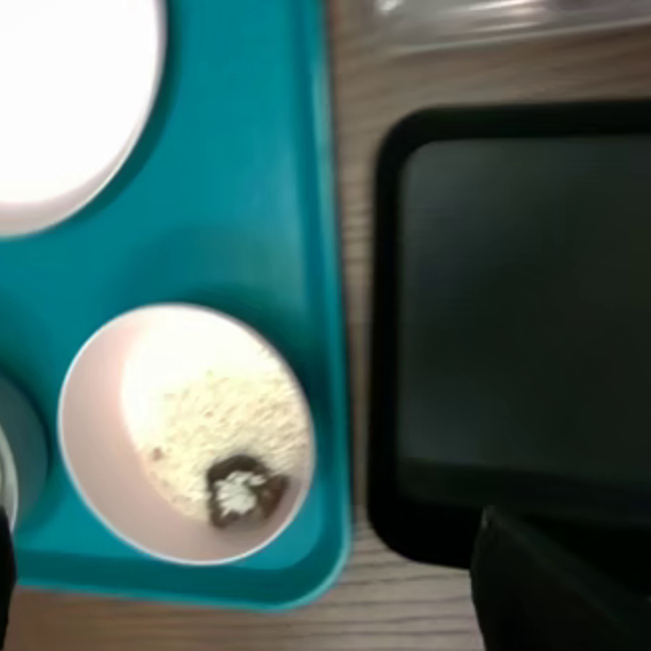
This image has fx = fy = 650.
Are the gripper fingertips closer than 500 mm to the small white bowl @ <168, 334>?
Answer:
yes
